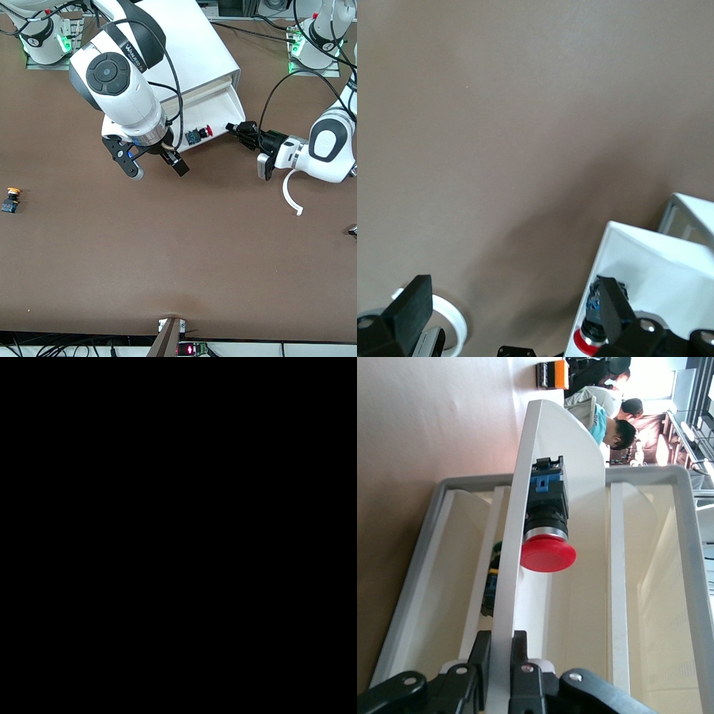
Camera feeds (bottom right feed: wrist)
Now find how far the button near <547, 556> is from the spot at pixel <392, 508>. approximately 18.3 cm
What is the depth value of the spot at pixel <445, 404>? approximately 37.5 cm
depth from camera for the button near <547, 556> approximately 19.5 cm
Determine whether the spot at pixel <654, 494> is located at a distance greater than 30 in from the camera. no
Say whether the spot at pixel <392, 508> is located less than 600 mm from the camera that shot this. yes
